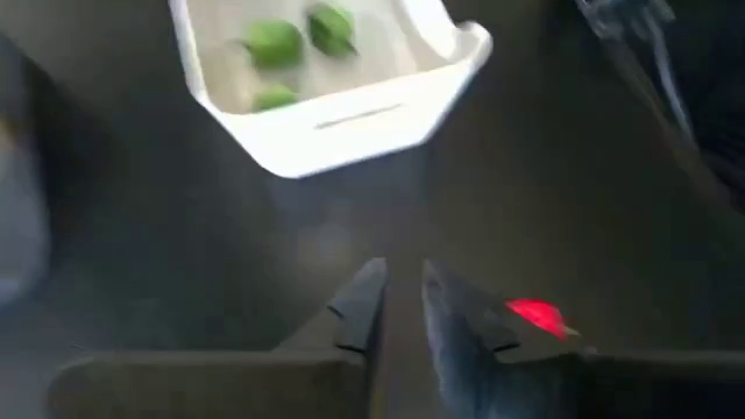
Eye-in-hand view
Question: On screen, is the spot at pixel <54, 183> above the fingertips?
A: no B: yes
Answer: B

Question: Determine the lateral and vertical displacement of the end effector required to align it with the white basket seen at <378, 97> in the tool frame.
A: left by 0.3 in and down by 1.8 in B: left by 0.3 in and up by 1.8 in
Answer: B

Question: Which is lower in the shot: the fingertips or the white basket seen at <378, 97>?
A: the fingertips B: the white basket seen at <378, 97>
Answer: A

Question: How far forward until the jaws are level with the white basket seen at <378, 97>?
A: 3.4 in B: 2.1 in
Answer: A

